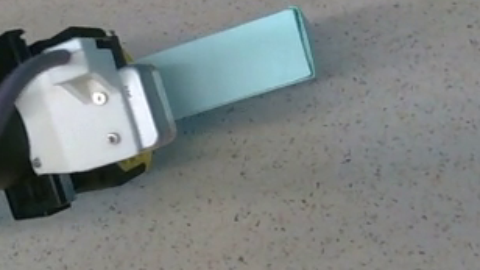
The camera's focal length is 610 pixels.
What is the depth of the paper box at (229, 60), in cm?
38.7
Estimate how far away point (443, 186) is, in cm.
39.5
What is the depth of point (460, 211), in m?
0.383
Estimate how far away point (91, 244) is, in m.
0.457
